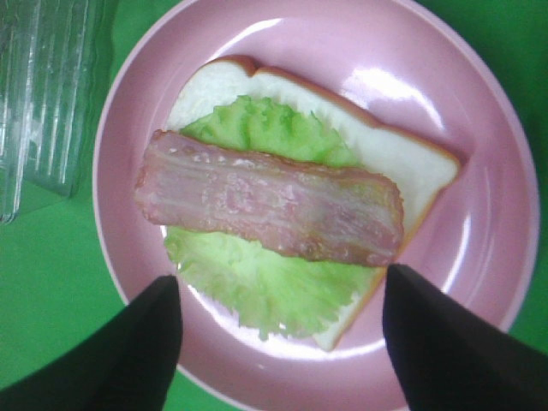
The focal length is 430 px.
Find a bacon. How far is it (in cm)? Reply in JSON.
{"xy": [312, 211], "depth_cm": 18.6}
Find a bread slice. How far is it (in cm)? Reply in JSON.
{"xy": [421, 169], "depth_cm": 17.3}
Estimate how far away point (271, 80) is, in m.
0.190
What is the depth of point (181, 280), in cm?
24.2
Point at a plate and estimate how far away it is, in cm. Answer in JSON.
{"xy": [387, 55], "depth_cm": 18.5}
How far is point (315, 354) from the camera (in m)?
0.222
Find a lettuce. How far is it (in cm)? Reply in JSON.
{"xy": [286, 295], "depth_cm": 20.3}
